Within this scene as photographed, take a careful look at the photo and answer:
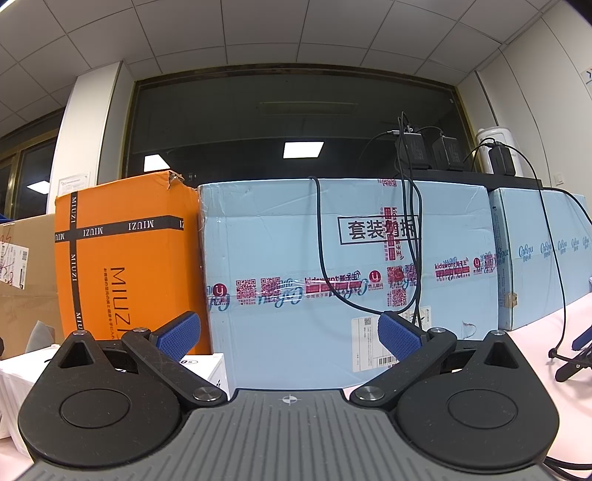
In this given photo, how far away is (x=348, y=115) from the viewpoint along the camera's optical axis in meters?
2.81

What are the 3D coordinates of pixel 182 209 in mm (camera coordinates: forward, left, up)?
(311, 124, 46)

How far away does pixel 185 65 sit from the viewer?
191.3cm

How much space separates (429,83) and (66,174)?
3.44m

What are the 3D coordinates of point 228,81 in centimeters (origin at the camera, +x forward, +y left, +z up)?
(216.6, 54.1, 152.2)

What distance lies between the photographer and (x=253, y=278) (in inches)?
12.90

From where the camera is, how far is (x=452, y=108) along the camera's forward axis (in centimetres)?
238.5

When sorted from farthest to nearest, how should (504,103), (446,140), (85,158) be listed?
(504,103) → (85,158) → (446,140)

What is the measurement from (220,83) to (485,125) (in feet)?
8.54

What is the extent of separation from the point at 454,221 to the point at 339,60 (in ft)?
7.78

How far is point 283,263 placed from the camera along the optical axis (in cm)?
33.6

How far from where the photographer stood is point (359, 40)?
176.1cm

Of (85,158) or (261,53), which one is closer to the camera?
(85,158)

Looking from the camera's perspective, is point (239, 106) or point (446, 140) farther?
point (239, 106)

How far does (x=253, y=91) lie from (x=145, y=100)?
1.07m

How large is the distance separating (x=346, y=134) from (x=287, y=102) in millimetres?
868

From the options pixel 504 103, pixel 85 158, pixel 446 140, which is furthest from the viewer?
pixel 504 103

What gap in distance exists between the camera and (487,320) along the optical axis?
1.223ft

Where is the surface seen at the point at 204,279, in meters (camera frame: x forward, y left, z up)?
(0.322, 0.100, -0.038)

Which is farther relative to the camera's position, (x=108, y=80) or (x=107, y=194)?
(x=108, y=80)

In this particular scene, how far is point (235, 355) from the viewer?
31.3 cm

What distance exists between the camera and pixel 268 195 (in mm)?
343

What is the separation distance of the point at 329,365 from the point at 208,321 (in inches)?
6.38
